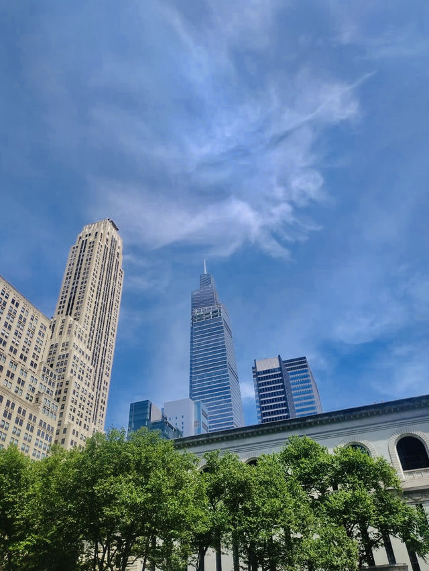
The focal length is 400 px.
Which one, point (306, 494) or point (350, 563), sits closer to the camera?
point (350, 563)

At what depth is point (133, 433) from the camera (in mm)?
32125

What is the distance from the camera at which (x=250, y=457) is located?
42250 millimetres

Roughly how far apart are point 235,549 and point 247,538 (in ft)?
9.61

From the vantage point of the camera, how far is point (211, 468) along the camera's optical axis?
111 ft

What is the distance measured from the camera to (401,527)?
1128 inches

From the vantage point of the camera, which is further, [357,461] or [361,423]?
[361,423]

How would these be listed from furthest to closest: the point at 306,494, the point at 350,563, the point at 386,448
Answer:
1. the point at 386,448
2. the point at 306,494
3. the point at 350,563

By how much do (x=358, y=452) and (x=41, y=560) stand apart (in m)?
25.1

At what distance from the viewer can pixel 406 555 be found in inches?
1253

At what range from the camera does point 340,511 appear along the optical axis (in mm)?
29406

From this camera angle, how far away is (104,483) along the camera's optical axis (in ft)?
88.6

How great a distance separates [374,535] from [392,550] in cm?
417

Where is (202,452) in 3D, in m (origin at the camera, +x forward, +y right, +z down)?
(44.50, -1.30, 18.51)

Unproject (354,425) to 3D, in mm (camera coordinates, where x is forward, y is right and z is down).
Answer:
(40000, 14030, 14030)

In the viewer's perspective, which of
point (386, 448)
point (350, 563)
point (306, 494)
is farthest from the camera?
point (386, 448)

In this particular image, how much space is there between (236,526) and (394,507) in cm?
1164

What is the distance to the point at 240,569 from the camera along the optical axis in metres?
35.1

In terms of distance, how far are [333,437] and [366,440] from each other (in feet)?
10.4

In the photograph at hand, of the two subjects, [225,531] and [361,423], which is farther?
[361,423]

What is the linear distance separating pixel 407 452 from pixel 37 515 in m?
32.0

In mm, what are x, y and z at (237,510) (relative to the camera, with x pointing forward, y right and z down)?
(29906, 1727, 16799)

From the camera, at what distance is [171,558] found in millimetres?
27312
